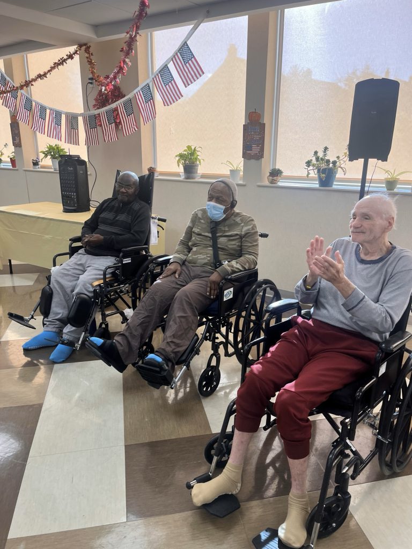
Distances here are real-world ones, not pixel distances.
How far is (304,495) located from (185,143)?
3819mm

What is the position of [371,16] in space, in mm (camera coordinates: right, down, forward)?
(1323, -2061, 3078)

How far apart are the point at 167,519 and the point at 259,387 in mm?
612

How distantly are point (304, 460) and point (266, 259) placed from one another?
2.64 metres

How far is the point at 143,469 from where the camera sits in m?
1.71

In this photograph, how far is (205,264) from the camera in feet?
8.16

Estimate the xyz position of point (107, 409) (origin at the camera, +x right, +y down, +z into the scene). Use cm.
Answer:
(-54, 74, 211)

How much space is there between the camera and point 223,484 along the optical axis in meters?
1.49

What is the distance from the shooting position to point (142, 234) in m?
2.91

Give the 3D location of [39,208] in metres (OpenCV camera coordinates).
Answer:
(-1.83, -0.72, 4.23)

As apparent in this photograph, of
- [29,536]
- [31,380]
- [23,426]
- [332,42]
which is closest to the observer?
[29,536]

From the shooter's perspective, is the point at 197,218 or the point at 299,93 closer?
the point at 197,218

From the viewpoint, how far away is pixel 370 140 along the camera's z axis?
2715 millimetres

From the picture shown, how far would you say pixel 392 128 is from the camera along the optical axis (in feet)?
8.75

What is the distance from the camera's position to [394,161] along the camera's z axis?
3.27 m

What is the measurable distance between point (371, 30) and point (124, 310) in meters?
3.09

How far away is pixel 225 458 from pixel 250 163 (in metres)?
2.76

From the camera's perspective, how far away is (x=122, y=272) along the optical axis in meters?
2.73

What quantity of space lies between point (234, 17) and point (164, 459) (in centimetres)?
375

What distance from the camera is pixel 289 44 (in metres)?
3.45

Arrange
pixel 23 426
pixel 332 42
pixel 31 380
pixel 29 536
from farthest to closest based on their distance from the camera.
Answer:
pixel 332 42 > pixel 31 380 > pixel 23 426 > pixel 29 536

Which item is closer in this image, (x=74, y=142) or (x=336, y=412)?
(x=336, y=412)
